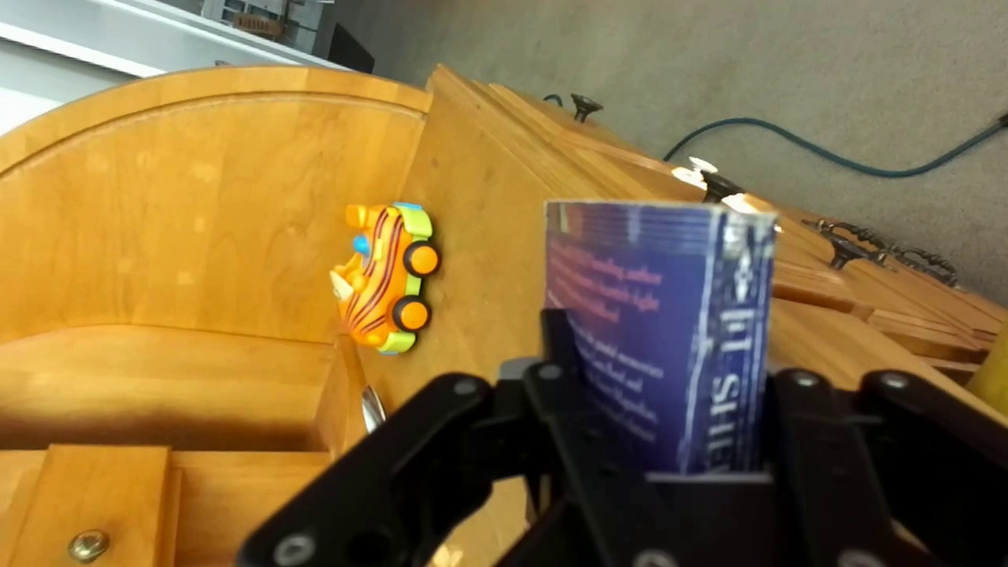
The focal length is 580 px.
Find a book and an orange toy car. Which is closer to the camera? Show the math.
Book: at (659, 266), depth: about 11.5 cm
Orange toy car: at (376, 282), depth: about 43.9 cm
Compare the depths: 11.5 < 43.9
Closer: book
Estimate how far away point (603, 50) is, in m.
1.629
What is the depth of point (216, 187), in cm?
49.4
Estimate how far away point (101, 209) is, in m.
0.469
